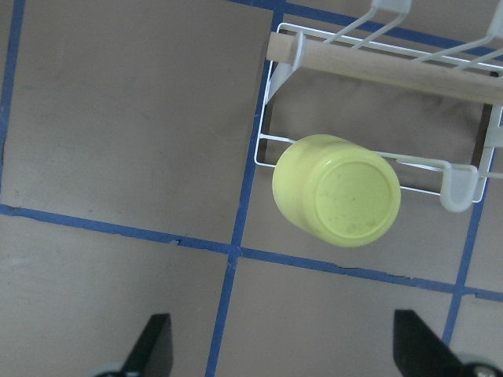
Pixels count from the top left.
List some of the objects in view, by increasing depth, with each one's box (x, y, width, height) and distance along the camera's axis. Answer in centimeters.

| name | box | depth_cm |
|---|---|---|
| wooden rod | [266, 32, 237, 73] | 18.1 |
| yellow-green cup | [273, 135, 128, 112] | 20.6 |
| white wire rack | [255, 0, 248, 212] | 21.0 |

